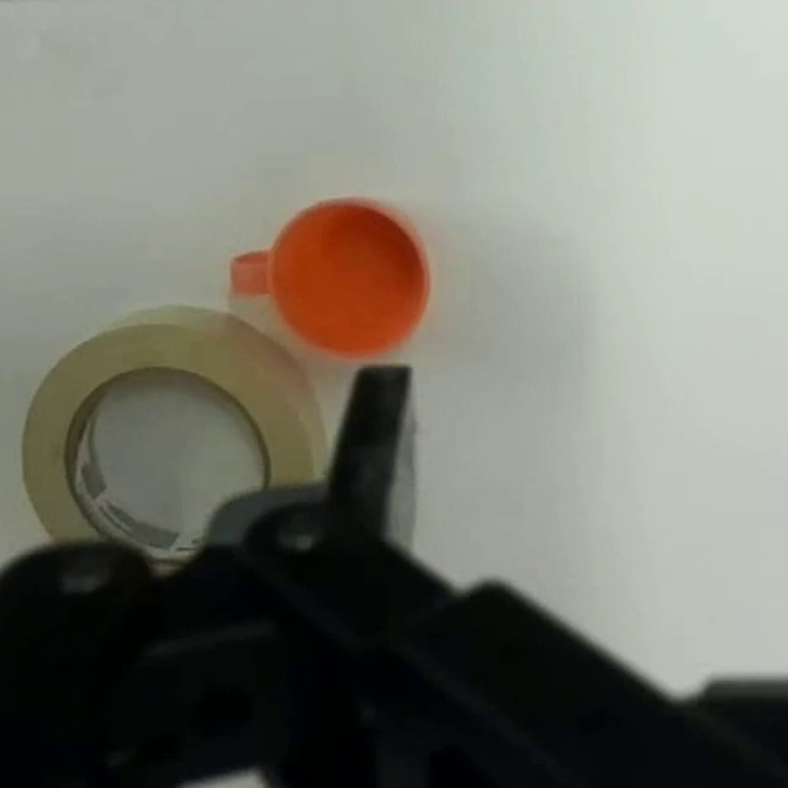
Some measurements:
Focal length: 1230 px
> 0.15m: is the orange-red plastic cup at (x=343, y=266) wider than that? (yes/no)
no
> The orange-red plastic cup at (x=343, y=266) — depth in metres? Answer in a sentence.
The camera sees the orange-red plastic cup at (x=343, y=266) at a depth of 0.461m.
